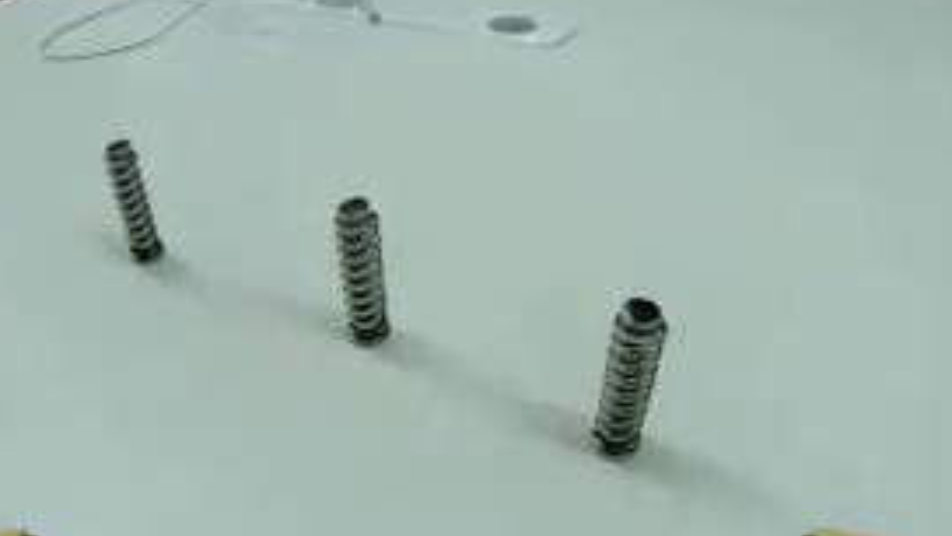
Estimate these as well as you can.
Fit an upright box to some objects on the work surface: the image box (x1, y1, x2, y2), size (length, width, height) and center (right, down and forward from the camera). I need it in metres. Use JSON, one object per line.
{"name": "metal spring", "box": [592, 298, 668, 459], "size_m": [0.015, 0.009, 0.058], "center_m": [0.046, 0.037, 0.219]}

